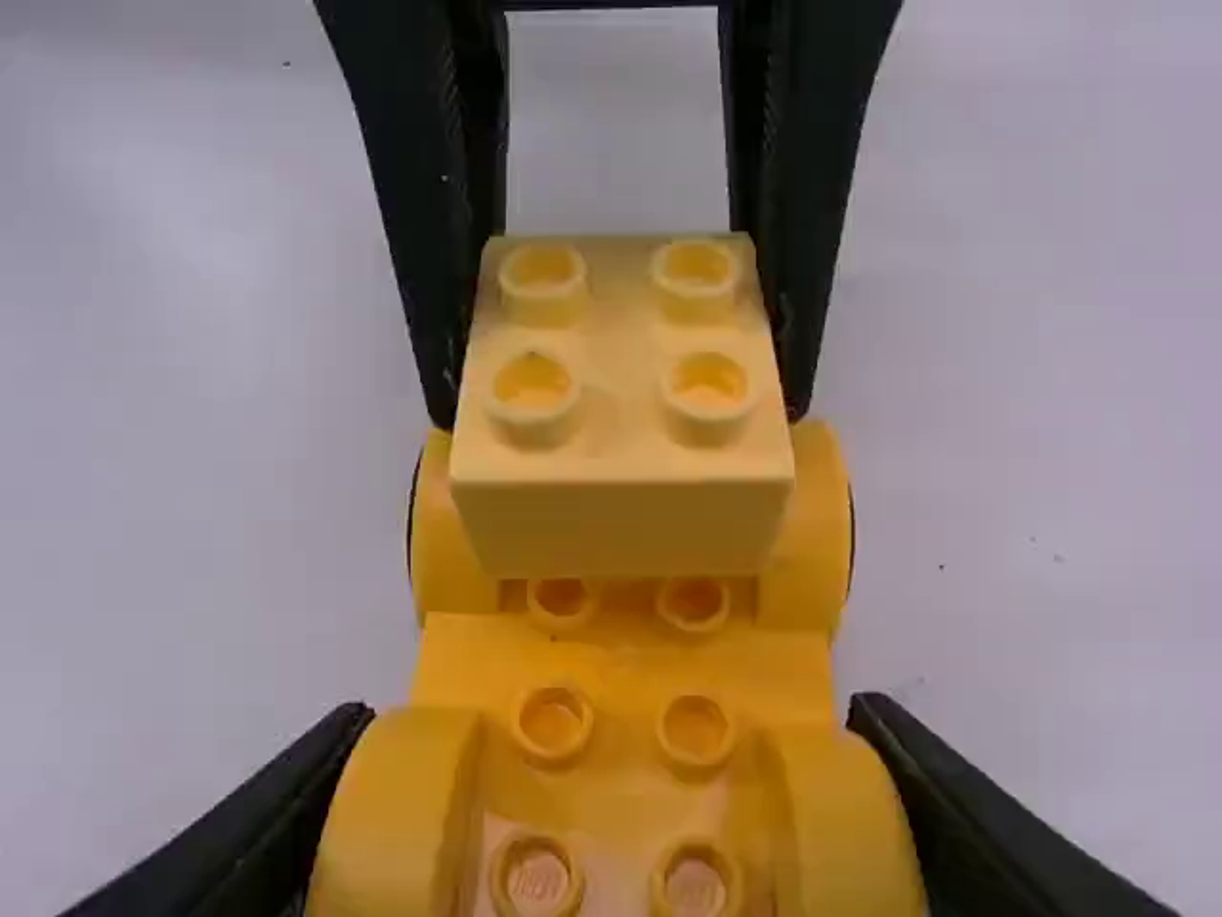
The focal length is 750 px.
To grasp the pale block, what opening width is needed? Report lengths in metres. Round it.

0.03 meters

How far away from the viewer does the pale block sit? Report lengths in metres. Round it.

0.08 meters

